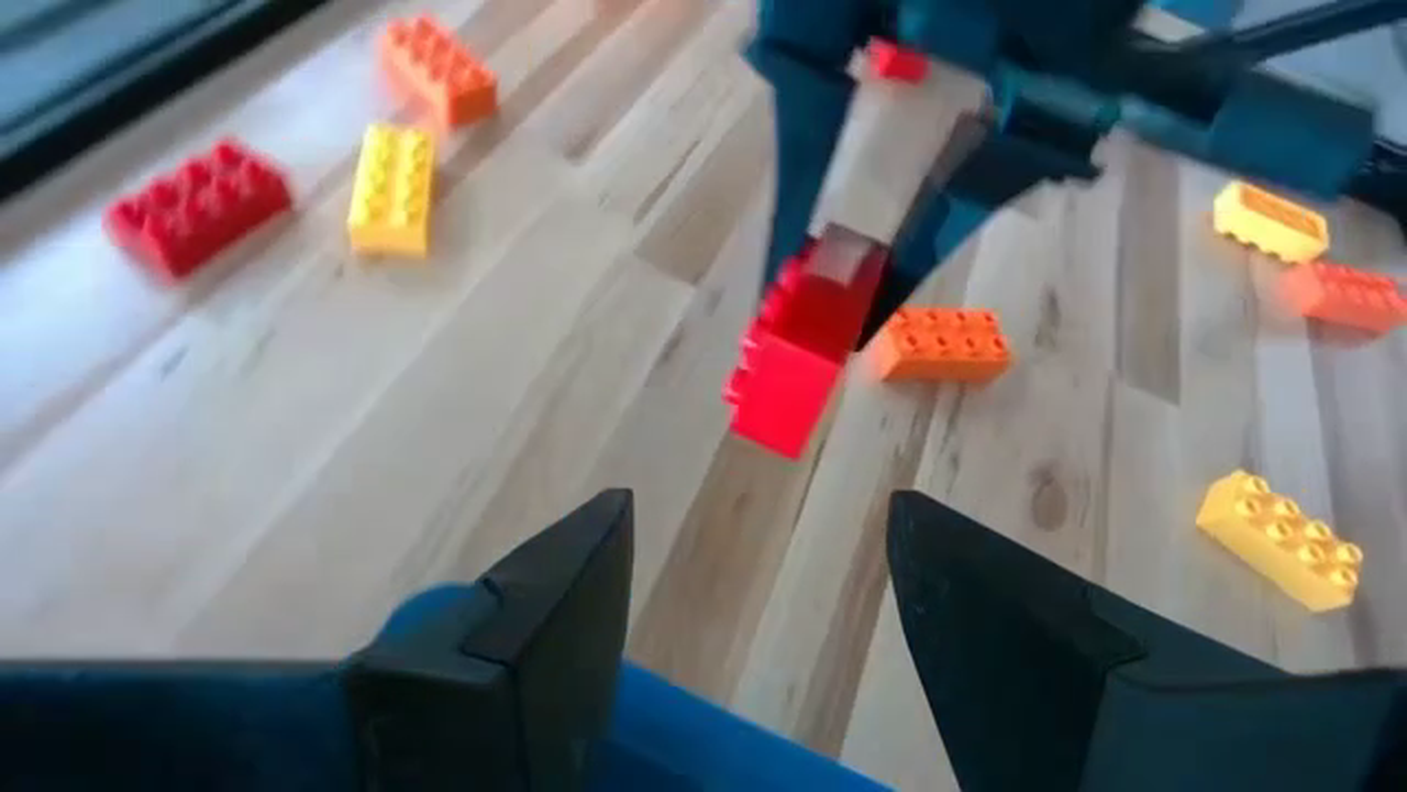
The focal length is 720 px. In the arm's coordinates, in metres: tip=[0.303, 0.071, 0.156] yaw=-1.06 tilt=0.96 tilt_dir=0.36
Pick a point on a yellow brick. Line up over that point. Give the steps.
Yellow brick: pixel (388, 216)
Going straight down, the gripper lands at: (646, 717)
Offset right in the image ≈ -0.127 m
Offset up in the image ≈ 0.202 m
Image right, in the arm's axes = (cos(yaw), sin(yaw)) = (cos(-1.06), sin(-1.06)) = (0.489, -0.872)
Image up, in the arm's axes = (-sin(yaw), cos(yaw)) = (0.872, 0.489)
Move = offset right · image right + offset up · image up = -0.127 · (0.489, -0.872) + 0.202 · (0.872, 0.489) = (0.114, 0.210) m
Target = tip + move = (0.303, 0.071) + (0.114, 0.210) = (0.417, 0.281) m
Length of the move = √(0.114² + 0.210²) = 0.239 m
Already lined up (within 0.02 m)? 0.239 ≥ 0.02, so no
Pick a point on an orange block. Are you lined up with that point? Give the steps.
Orange block: pixel (431, 67)
Going straight down, the gripper lands at: (646, 717)
Offset right in the image ≈ -0.131 m
Offset up in the image ≈ 0.311 m
Image right, in the arm's axes = (cos(yaw), sin(yaw)) = (cos(-1.06), sin(-1.06)) = (0.489, -0.872)
Image up, in the arm's axes = (-sin(yaw), cos(yaw)) = (0.872, 0.489)
Move = offset right · image right + offset up · image up = -0.131 · (0.489, -0.872) + 0.311 · (0.872, 0.489) = (0.207, 0.266) m
Target = tip + move = (0.303, 0.071) + (0.207, 0.266) = (0.510, 0.337) m
Length of the move = √(0.207² + 0.266²) = 0.337 m
Lined up (within 0.02 m)? 0.337 ≥ 0.02, so no
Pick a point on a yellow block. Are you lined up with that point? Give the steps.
Yellow block: pixel (1254, 520)
Going straight down, the gripper lands at: (646, 717)
Offset right in the image ≈ 0.283 m
Offset up in the image ≈ 0.095 m
Image right, in the arm's axes = (cos(yaw), sin(yaw)) = (cos(-1.06), sin(-1.06)) = (0.489, -0.872)
Image up, in the arm's axes = (-sin(yaw), cos(yaw)) = (0.872, 0.489)
Move = offset right · image right + offset up · image up = 0.283 · (0.489, -0.872) + 0.095 · (0.872, 0.489) = (0.221, -0.200) m
Target = tip + move = (0.303, 0.071) + (0.221, -0.200) = (0.524, -0.129) m
Length of the move = √(0.221² + (-0.200)²) = 0.298 m
Lined up (within 0.02 m)? 0.298 ≥ 0.02, so no
